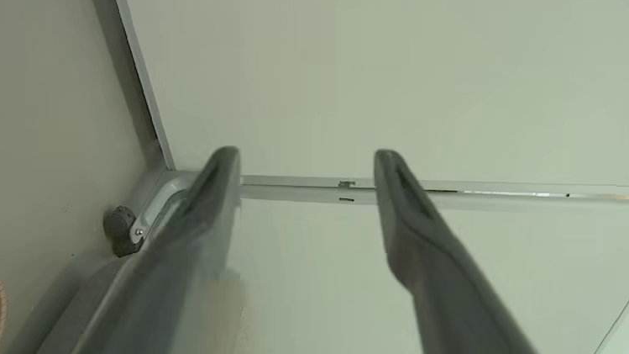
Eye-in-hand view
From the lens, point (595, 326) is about 119 cm away.
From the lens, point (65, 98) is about 68 cm away.
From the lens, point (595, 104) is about 76 cm away.
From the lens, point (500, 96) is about 77 cm away.
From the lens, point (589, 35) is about 68 cm away.
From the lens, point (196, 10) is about 71 cm away.
